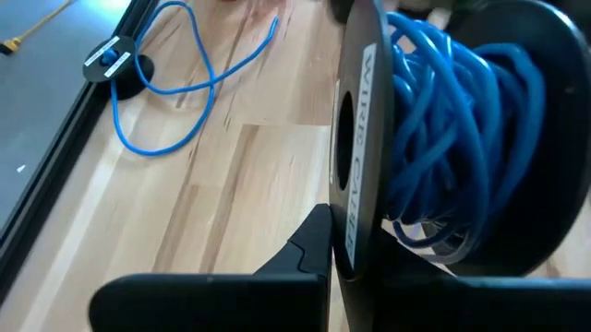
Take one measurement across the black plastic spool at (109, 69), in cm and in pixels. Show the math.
True size ≈ 5.5 cm
Edge pixels: (84, 74), (133, 65)
Size in the image = √((133 - 84)² + (74 - 65)²) = 50 px
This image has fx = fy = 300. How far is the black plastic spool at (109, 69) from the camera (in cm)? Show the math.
Depth = focal length × true size / size in the image = 300 × 5.5 / 50 = 33.0 cm
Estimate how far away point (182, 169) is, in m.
0.296
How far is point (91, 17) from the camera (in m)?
2.146
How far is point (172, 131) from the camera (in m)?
0.319
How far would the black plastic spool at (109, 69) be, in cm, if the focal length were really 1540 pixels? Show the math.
Depth = focal length × true size / size in the image = 1540 × 5.5 / 50 = 169.4 cm
